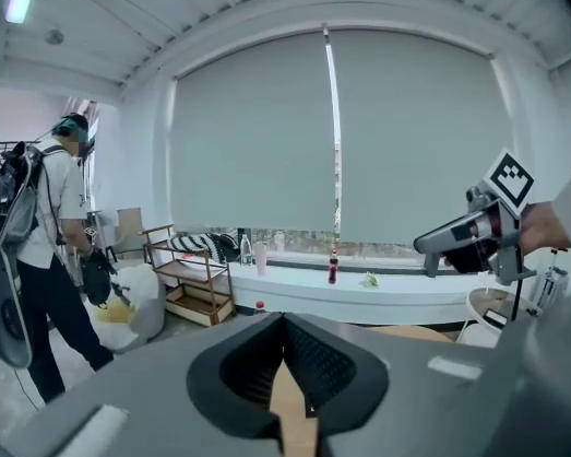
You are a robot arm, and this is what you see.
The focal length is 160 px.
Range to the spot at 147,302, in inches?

approx. 37.5 inches

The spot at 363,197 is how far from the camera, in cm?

approx. 112.4 centimetres

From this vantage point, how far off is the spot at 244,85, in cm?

approx. 121.4 centimetres

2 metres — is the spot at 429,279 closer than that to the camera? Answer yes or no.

yes

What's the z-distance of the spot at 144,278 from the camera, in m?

approx. 1.088 metres

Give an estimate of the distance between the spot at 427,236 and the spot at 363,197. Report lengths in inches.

approx. 40.8 inches

